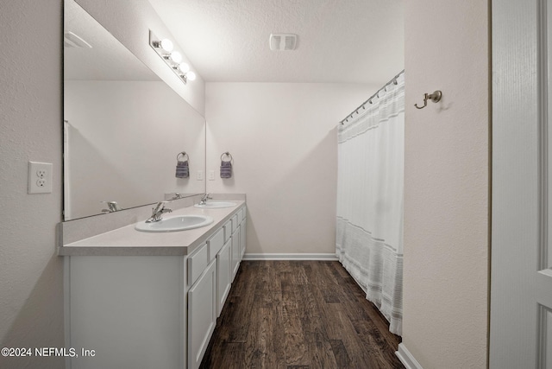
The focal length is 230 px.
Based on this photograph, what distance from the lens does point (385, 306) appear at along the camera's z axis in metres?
1.67

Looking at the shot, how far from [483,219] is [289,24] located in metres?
1.88

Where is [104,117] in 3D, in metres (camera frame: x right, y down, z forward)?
(-0.93, -0.36, 1.23)

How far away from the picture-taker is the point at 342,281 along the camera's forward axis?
2.33 meters

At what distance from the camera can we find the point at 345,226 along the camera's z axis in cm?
265

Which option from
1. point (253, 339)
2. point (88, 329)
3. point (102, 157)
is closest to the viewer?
point (88, 329)

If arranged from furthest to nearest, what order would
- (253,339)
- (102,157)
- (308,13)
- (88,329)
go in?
(308,13), (253,339), (102,157), (88,329)

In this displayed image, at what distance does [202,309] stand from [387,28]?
2481mm

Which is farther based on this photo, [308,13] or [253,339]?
[308,13]

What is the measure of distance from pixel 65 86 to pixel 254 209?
2.22 m

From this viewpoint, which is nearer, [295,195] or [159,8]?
[159,8]

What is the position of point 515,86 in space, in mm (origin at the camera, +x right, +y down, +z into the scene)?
(699, -285, 661)

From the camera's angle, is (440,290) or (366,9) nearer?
(440,290)

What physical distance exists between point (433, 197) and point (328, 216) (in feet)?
6.46

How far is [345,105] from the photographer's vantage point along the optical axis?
297 cm

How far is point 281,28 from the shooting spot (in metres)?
1.89

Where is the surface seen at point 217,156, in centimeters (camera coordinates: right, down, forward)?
(-76, -36, 293)

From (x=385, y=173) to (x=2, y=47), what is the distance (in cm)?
210

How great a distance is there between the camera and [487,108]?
0.77 metres

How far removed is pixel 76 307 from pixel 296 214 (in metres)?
2.30

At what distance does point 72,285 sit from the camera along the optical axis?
38.0 inches

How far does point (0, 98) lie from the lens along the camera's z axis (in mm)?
726

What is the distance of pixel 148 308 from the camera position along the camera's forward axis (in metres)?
0.96
